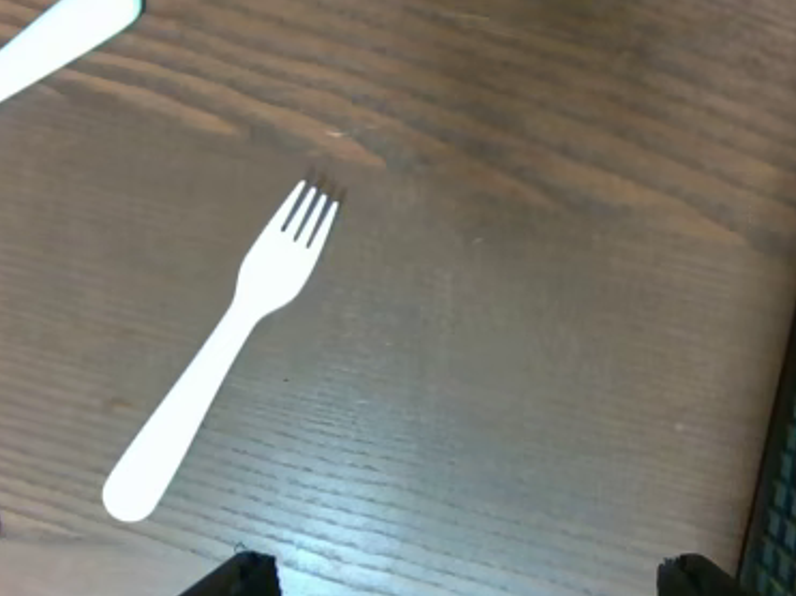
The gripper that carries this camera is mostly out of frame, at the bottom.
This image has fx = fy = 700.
Ignoring sideways offset, the white fork at pixel [279, 260] is ahead of the fingertips along the gripper's pointing direction by 20.6cm.
The side of the gripper that the white fork at pixel [279, 260] is on is the left.
Measured left/right from the fingertips, the white utensil handle at pixel [142, 472] sits 13.4cm to the left.
